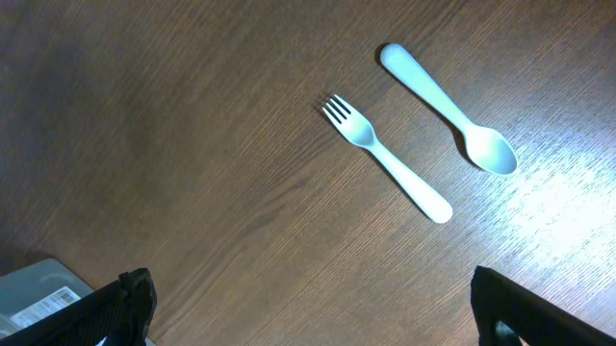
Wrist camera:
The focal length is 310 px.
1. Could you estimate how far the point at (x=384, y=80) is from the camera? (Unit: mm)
roughly 288 mm
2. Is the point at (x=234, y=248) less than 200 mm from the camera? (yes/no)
no
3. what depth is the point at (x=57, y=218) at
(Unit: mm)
roughly 338 mm
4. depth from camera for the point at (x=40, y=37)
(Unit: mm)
roughly 309 mm
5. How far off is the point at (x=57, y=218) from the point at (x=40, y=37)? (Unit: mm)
roughly 188 mm
